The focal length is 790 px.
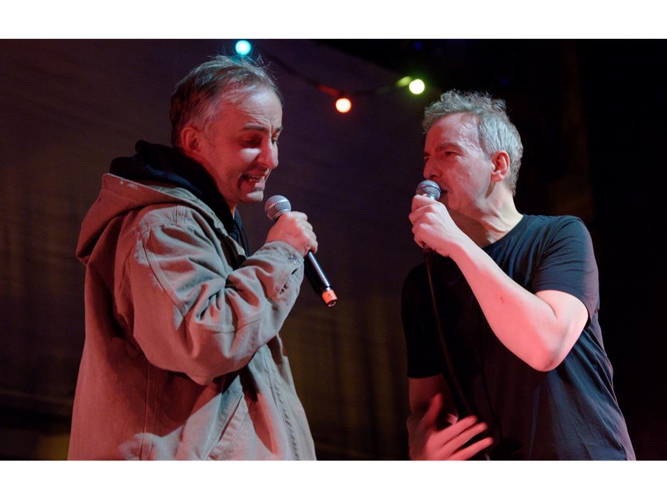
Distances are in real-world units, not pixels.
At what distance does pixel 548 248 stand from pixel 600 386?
1.35 ft

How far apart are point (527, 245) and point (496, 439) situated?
0.55 m

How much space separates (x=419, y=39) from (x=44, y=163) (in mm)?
1206

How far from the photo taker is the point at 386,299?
2451mm

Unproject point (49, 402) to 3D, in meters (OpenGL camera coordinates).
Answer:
(-0.82, -0.44, -2.30)

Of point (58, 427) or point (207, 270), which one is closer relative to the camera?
point (207, 270)

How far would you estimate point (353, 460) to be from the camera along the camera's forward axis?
7.62ft

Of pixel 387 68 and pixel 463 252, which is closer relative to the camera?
pixel 463 252

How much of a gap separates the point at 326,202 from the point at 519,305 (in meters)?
0.72

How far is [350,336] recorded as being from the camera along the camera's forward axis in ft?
7.98

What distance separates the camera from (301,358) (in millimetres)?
2401

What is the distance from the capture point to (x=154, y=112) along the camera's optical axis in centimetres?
241

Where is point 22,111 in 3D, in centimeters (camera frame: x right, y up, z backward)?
(-93, 41, -239)

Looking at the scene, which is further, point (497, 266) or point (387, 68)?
point (387, 68)

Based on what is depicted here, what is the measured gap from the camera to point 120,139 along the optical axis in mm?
2419

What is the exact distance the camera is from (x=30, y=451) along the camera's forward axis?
226cm

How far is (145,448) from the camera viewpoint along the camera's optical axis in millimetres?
1800

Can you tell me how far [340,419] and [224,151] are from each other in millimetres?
873

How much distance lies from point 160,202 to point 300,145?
690 millimetres

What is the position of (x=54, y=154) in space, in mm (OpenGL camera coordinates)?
(-832, 286, -2381)

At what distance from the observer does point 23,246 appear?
2340mm
